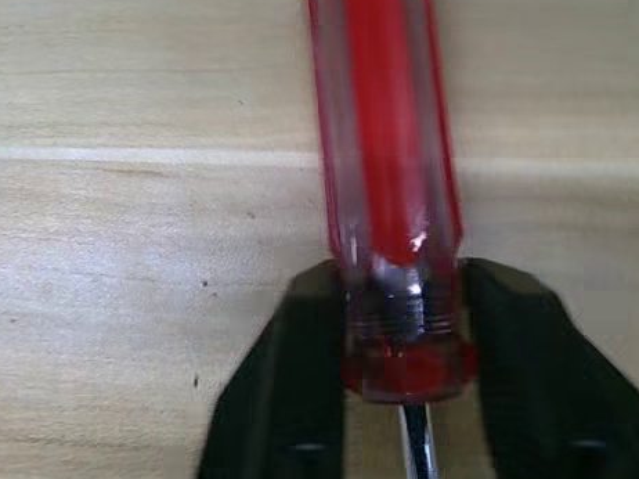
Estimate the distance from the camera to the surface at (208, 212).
Depth: 4.5 in.
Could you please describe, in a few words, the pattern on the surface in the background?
Pale, streaky wood grain
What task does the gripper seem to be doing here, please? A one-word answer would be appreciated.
Grasping
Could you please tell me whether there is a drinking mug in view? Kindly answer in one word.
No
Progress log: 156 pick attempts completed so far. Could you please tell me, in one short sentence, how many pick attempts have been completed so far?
So far, 156 pick attempts have been completed.
